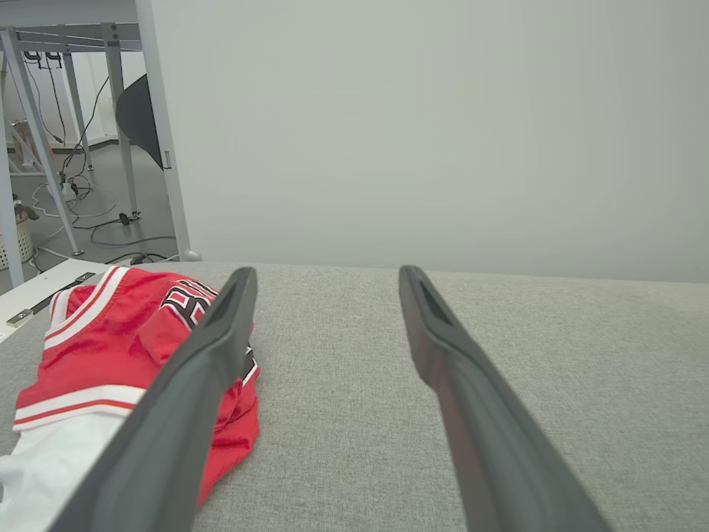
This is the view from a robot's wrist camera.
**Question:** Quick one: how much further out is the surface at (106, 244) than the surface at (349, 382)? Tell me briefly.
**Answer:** 0.998 m behind.

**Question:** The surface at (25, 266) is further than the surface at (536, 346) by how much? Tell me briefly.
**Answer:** By about 0.736 m.

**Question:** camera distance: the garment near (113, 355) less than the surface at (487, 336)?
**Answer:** Yep.

